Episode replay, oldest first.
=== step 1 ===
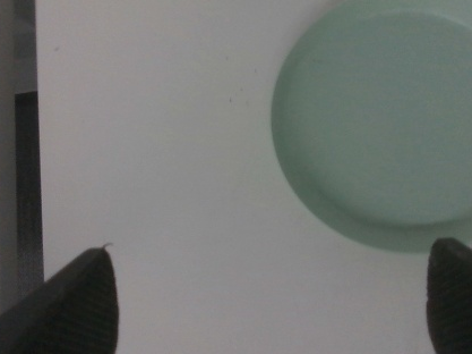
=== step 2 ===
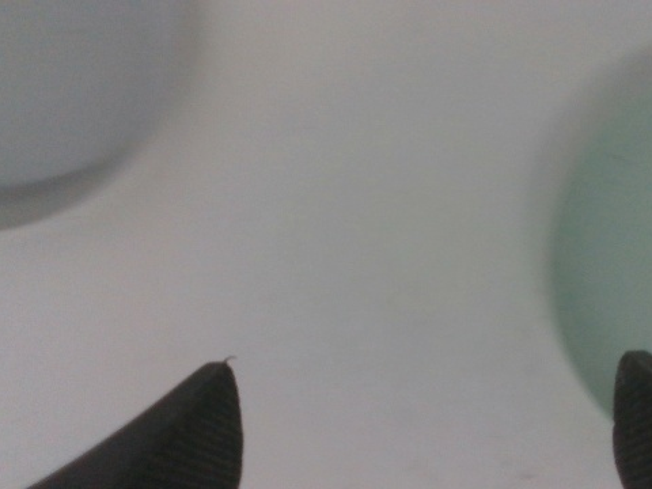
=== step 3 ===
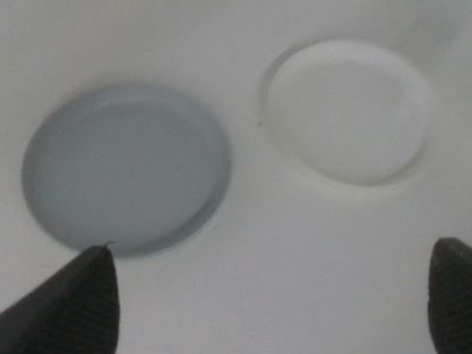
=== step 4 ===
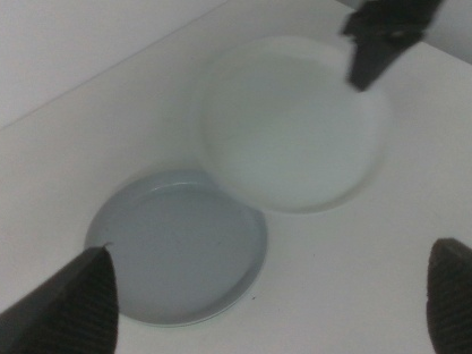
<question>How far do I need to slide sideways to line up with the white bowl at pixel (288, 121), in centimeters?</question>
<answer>right: 3.0 centimetres</answer>
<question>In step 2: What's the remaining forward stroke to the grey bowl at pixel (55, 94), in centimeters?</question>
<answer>17.5 centimetres</answer>
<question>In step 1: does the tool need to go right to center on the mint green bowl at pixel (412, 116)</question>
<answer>yes</answer>
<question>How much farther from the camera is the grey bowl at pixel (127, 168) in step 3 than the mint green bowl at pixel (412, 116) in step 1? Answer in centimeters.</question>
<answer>12.8 centimetres</answer>
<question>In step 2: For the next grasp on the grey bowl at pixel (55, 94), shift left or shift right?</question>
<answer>left</answer>
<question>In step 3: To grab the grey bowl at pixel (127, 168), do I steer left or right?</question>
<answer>left</answer>
